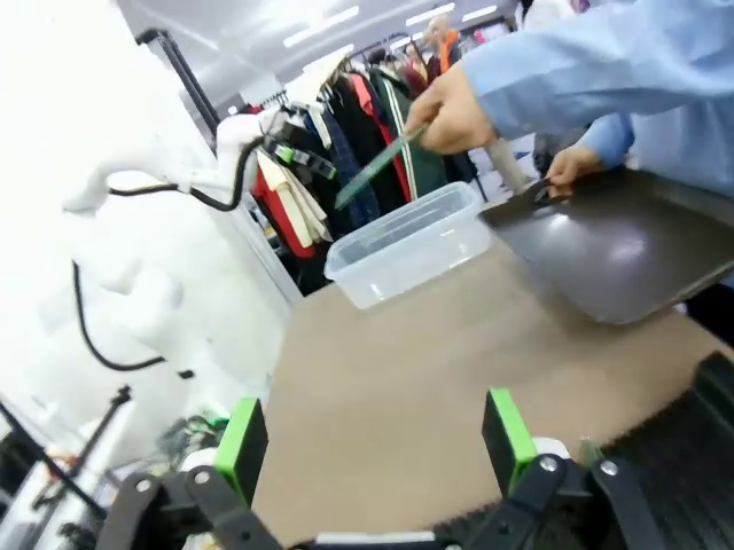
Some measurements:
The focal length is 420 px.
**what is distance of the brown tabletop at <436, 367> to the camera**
about 55.2cm

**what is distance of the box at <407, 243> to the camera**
about 72.4cm

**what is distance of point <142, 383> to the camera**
about 155.9cm

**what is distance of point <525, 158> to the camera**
about 375.2cm

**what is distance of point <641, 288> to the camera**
about 35.2cm

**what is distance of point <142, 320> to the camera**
about 80.7cm

